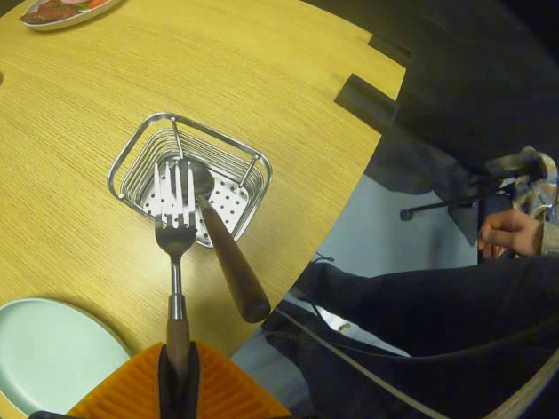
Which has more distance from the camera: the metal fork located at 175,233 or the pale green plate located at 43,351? the pale green plate
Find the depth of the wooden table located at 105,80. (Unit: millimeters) about 278 mm
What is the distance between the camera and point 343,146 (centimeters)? about 31.6 cm
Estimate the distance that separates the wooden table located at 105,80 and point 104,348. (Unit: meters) about 0.353 m
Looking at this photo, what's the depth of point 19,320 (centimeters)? about 18.3 cm
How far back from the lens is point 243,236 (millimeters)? about 268 mm
